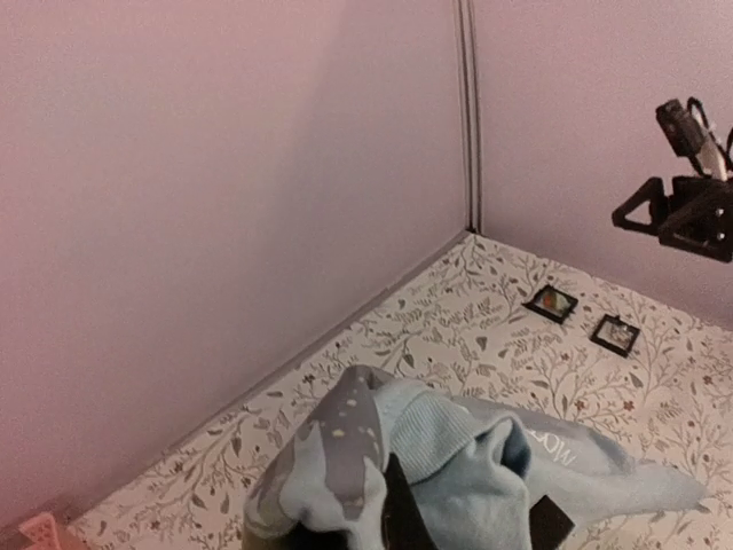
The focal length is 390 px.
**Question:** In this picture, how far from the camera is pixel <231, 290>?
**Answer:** 50.4 centimetres.

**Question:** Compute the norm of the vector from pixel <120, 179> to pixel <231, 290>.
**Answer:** 21.0 centimetres.

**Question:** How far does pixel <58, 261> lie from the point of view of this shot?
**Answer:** 33.0 centimetres.

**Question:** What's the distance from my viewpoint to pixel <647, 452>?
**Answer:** 36.8 centimetres.

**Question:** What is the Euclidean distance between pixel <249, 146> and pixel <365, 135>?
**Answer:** 20.3 centimetres.

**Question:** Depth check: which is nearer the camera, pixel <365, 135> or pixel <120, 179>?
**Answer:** Pixel <120, 179>.

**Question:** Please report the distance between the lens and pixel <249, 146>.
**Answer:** 45.6 centimetres.

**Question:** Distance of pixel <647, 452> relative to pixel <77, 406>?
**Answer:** 72.1 centimetres.

